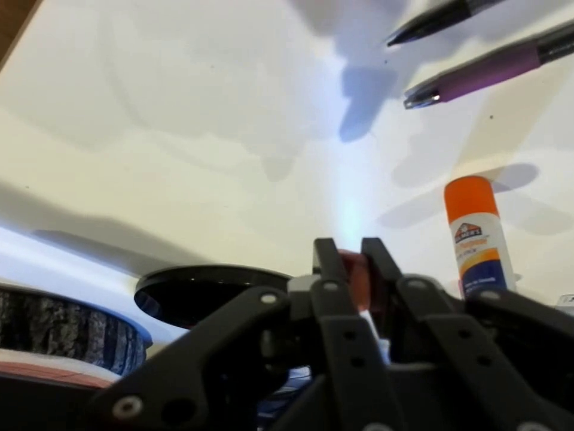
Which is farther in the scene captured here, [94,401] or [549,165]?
[549,165]

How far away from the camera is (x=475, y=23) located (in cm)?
17.3

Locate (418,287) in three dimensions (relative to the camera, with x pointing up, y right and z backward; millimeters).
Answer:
(-20, 38, -127)

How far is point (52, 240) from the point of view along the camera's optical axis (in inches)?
13.20

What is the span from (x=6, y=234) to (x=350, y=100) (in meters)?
0.279

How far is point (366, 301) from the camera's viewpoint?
157 millimetres

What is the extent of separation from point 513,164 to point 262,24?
6.49 inches

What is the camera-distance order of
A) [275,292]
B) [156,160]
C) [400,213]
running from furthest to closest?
[400,213]
[156,160]
[275,292]

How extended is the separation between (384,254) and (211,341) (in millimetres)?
74

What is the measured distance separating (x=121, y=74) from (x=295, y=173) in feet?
0.354

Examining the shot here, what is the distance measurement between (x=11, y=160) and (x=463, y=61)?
243mm

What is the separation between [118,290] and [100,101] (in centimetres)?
26.9

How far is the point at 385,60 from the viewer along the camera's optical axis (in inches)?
7.39

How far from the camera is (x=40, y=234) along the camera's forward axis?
32.5 cm

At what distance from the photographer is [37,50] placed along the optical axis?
182mm

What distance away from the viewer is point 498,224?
9.71 inches

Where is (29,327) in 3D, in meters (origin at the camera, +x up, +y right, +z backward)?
(-0.110, -0.251, -0.418)

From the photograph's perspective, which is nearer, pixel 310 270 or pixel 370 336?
pixel 370 336

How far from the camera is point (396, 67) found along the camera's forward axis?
0.627 ft

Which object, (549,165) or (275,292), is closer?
(275,292)

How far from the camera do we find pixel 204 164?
250 millimetres

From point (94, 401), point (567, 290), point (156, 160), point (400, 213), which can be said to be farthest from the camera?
point (567, 290)

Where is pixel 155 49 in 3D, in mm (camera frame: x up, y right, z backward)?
(69, -55, -182)
